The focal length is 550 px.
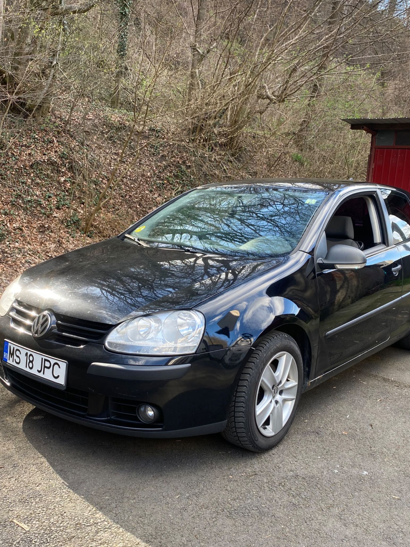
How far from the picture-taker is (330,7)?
469 inches

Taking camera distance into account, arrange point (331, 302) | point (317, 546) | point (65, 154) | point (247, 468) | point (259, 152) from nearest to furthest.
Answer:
point (317, 546) → point (247, 468) → point (331, 302) → point (65, 154) → point (259, 152)

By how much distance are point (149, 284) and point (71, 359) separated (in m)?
0.61

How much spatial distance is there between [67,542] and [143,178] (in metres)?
10.3

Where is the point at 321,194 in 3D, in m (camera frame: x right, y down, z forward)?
(0.86, -0.58, 4.05)

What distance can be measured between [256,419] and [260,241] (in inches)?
47.6

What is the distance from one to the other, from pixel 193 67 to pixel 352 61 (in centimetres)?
445

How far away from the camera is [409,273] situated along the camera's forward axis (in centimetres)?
462

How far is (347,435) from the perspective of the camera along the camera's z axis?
3484mm

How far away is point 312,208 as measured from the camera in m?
3.89

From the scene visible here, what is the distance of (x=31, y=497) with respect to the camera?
2.61 m

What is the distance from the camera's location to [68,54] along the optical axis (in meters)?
9.95

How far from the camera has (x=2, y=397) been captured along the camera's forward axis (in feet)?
12.0

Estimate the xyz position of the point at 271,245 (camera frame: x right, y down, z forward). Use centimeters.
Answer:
(44, -19, 361)

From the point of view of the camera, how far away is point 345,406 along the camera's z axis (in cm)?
395

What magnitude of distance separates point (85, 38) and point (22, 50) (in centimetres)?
246

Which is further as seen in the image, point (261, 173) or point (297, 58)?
point (261, 173)

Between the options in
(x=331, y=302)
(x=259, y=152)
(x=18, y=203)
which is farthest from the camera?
(x=259, y=152)

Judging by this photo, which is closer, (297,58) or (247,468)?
(247,468)

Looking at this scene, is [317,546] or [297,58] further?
[297,58]

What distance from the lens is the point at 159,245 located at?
3.82 metres

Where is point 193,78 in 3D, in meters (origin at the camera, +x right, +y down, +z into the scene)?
(-0.24, -3.93, 11.15)

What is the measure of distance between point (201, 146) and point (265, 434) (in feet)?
33.7
